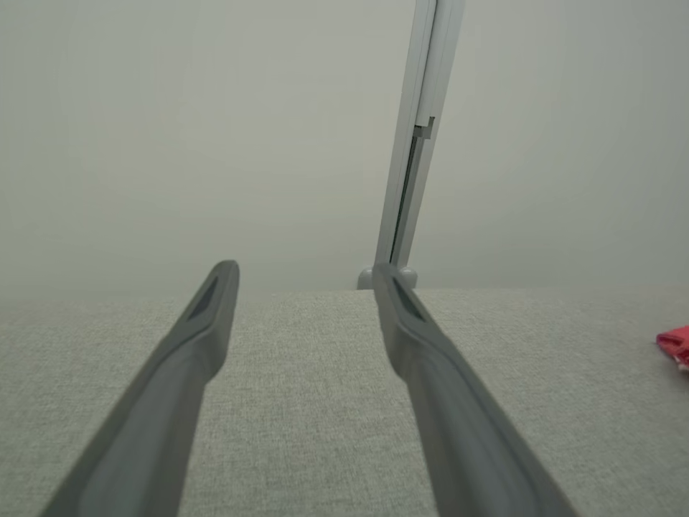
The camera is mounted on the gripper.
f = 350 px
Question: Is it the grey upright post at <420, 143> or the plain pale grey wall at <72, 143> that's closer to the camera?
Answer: The plain pale grey wall, it seems.

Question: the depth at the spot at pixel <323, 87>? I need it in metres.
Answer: Approximately 0.486 m.

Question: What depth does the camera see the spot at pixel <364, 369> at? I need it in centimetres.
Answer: Approximately 22.8 cm.

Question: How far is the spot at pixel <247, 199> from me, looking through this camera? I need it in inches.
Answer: About 21.0 in.

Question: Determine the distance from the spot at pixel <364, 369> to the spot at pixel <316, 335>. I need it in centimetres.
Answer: 4.7 cm or so.

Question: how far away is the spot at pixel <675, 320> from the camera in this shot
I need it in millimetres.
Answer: About 337 mm.

